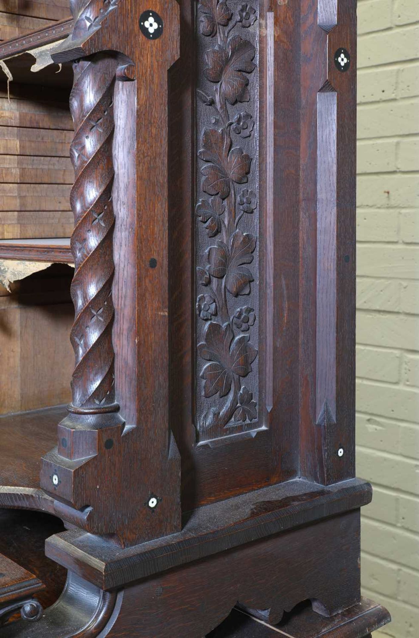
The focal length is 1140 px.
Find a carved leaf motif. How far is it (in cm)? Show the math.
Position in the image: (224, 358)
Opposite edges: (220, 395), (229, 323)
Apparent span = √((229 - 220)² + (395 - 323)²) = 73 px
True span ≈ 10.8 cm
Distance from the camera = focal length × true span / apparent span = 1140 × 10.8 / 73 = 168.7 cm
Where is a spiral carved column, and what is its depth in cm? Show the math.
Position in the image: (92, 235)
Opposite edges: (92, 411), (94, 56)
Apparent span = √((94 - 92)² + (411 - 56)²) = 355 px
True span ≈ 47.8 cm
Distance from the camera = focal length × true span / apparent span = 1140 × 47.8 / 355 = 153.5 cm
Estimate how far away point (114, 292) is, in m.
1.551
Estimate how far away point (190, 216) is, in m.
1.624
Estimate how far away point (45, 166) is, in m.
2.324
